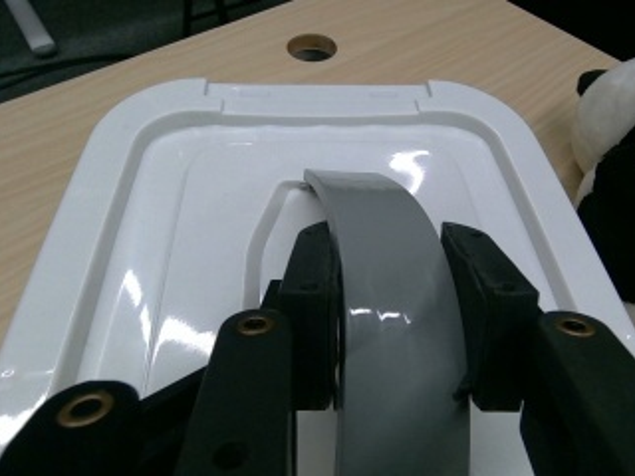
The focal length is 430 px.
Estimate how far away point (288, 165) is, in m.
0.159
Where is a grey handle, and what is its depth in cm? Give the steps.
Pixel: (381, 288)
Edges: (339, 328), (460, 316)
Apparent size = sqrt((460 - 339)**2 + (328 - 316)**2) = 122 px
Actual size ~ 2.3 cm
Distance from the camera = focal length * actual size / apparent size = 430 * 2.3 / 122 = 8.1 cm
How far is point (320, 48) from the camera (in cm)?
44.0
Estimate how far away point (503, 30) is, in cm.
47.0
